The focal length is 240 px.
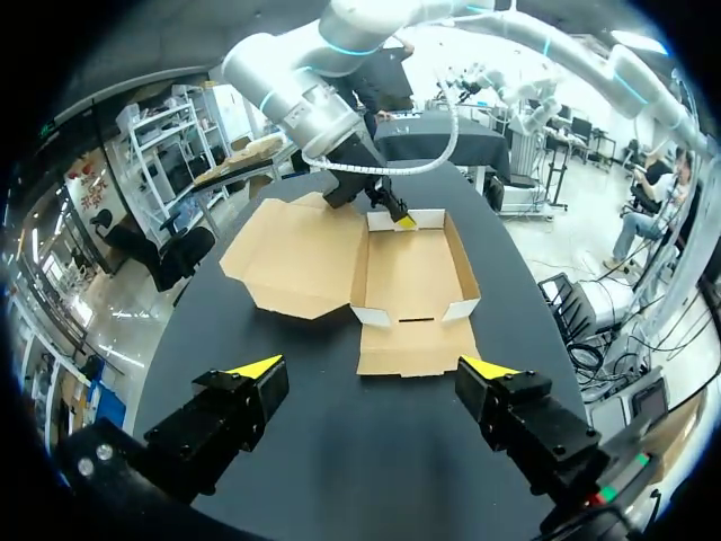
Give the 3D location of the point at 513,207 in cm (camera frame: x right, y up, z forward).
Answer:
(108.8, 54.2, 153.1)

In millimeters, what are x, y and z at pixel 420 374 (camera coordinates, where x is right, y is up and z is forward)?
(55, -106, 243)

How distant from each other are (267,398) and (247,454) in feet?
0.74

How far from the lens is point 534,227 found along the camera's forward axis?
157.4 centimetres

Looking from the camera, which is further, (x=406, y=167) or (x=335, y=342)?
(x=406, y=167)

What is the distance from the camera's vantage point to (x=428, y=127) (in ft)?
3.70

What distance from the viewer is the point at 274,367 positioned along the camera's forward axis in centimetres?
9.6

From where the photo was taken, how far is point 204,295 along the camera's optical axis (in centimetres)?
41.1

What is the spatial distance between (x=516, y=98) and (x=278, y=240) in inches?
59.34

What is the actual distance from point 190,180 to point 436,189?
121.98 inches

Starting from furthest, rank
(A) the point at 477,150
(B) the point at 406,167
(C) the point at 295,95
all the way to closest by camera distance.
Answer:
(A) the point at 477,150, (B) the point at 406,167, (C) the point at 295,95

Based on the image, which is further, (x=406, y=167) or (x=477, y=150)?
(x=477, y=150)

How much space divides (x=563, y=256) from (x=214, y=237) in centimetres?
256.7

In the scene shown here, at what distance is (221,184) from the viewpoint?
126.9 cm

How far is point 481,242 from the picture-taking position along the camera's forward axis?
39.6cm

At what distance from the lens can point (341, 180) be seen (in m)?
0.33

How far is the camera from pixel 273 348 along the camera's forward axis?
12.04 inches

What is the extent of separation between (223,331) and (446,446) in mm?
368

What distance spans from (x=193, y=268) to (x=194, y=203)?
1656 mm

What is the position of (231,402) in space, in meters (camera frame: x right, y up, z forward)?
(-0.046, -0.041, 0.061)

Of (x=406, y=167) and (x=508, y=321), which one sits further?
(x=406, y=167)

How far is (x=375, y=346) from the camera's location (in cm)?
28.2

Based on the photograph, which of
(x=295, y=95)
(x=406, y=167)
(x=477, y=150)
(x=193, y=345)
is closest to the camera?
(x=295, y=95)
